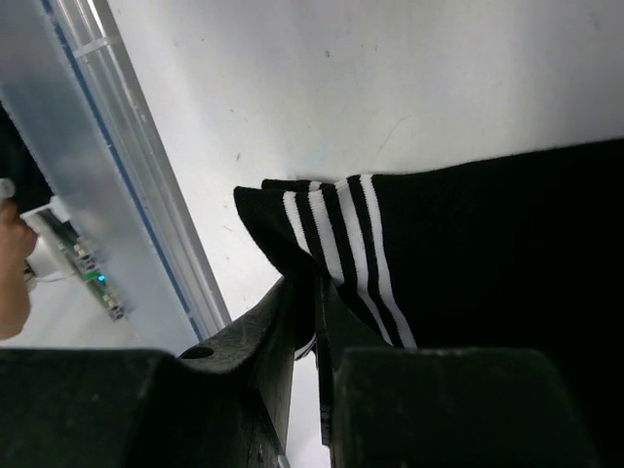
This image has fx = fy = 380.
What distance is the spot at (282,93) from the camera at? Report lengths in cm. Roughly 12.0 centimeters.
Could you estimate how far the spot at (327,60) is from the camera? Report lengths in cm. Roughly 10.1 centimeters.
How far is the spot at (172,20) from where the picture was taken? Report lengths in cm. Roughly 14.7 centimeters.
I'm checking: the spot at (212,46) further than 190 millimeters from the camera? No.
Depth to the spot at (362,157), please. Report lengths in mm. Roughly 109 millimeters.
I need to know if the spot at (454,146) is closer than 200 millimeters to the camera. Yes.
